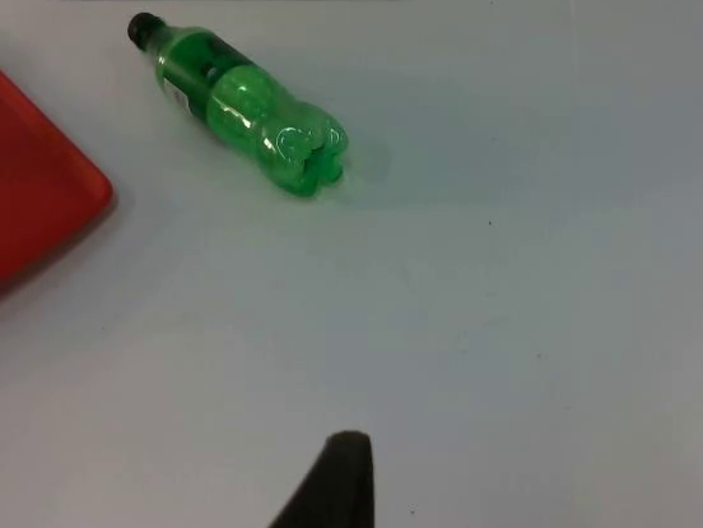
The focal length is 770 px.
width of the green bottle at <296, 140> in scene	57mm.
the black cap at <143, 24> depth	636mm.
the green bottle at <296, 140> camera distance	522mm.
